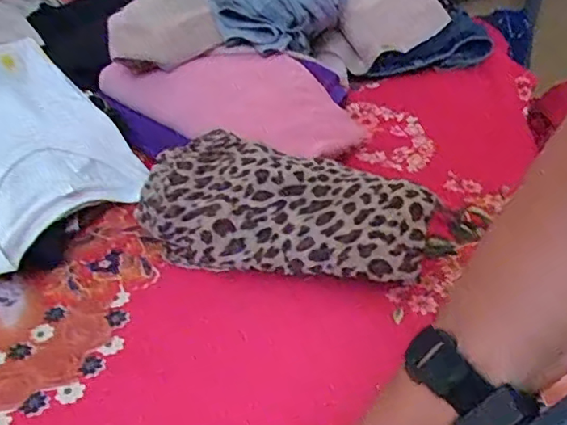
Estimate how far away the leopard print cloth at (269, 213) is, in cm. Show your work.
Opposite edges: (145, 183), (423, 257)
Real size ≈ 27.1 cm
Size in pixels = √((423 − 145)² + (257 − 183)²) = 288 px
Focal length ≈ 580 px
Depth = focal length × real size ÷ size in pixels = 580 × 27.1 ÷ 288 = 54.6 cm
